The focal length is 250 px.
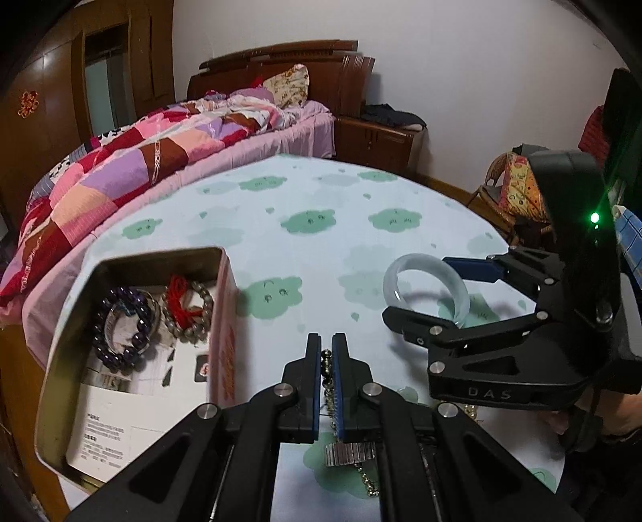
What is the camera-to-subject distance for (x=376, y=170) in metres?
0.38

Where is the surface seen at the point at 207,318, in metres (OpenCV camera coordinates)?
(-0.092, 0.032, 0.177)

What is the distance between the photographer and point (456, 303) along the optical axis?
0.17 metres

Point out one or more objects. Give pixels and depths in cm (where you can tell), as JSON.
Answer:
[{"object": "open pink rectangular tin", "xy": [225, 321], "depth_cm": 15.5}, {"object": "red tassel", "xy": [178, 301], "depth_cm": 18.0}, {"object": "printed paper sheet", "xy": [104, 422]}, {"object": "dark purple bead bracelet", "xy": [120, 329]}]

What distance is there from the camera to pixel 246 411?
0.07 meters

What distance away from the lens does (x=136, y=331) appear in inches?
6.55

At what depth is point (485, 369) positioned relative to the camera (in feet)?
0.29

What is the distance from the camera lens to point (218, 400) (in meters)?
0.11

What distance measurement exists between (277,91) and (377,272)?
166.9cm

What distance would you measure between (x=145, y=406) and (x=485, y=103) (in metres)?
1.95

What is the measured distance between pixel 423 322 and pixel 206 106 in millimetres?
1716

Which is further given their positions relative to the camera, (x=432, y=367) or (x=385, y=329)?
(x=385, y=329)

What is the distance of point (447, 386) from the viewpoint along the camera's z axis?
0.303 ft

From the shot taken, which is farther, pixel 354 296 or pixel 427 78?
pixel 427 78

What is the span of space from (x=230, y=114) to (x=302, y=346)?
51.70 inches

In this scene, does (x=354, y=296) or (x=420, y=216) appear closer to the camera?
(x=354, y=296)

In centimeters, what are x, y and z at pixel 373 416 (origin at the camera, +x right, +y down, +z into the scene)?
(1.6, 4.4, 6.8)

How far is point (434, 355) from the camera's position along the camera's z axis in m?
0.11
